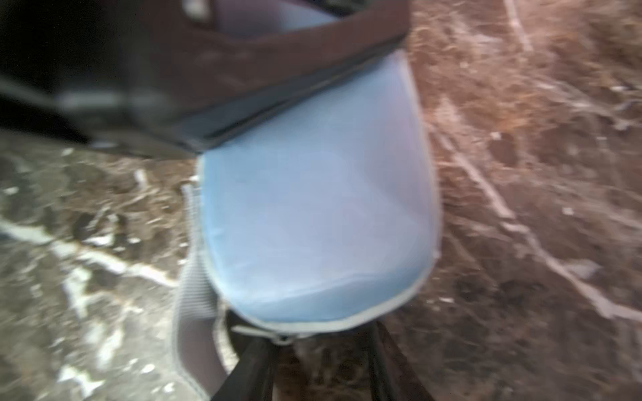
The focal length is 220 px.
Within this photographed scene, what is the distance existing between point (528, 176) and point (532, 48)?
70mm

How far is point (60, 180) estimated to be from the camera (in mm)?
113

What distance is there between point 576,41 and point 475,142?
0.277 feet

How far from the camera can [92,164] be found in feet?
0.38

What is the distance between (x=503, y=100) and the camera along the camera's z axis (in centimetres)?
11.9

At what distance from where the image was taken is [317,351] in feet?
0.32

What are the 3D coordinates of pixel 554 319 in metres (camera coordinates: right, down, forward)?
(0.105, 0.047, 0.099)

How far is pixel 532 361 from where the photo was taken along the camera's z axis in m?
0.10

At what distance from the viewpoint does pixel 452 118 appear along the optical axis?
11.7cm

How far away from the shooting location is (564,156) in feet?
0.37

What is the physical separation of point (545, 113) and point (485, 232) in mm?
70

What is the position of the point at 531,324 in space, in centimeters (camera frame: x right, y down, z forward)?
(9.4, 4.9, 9.9)

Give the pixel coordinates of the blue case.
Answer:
[312,226]

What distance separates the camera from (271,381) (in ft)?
0.28

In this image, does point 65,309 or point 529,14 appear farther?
point 529,14

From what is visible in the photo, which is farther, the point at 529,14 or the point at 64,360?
the point at 529,14

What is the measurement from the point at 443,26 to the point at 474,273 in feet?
0.42
